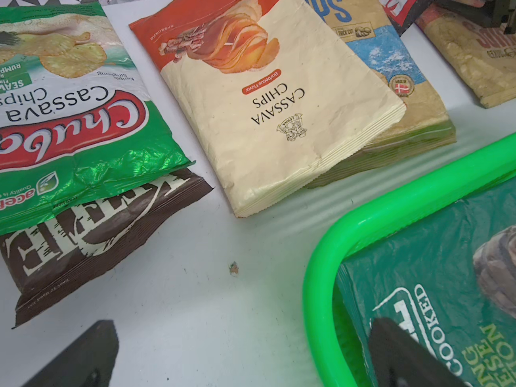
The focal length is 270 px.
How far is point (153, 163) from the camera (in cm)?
24.1
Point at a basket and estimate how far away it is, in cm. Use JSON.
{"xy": [430, 191], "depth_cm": 18.7}
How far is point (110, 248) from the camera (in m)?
0.23
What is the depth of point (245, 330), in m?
0.24
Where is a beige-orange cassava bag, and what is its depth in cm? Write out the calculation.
Position in the image: (285, 103)
Edges: (189, 121), (336, 34)
Size in the image = √((336 - 189)² + (121 - 34)²) = 171 px
Physical size ≈ 19.2 cm
Depth = focal length · physical size / size in the image = 270 · 19.2 / 171 = 30.3 cm
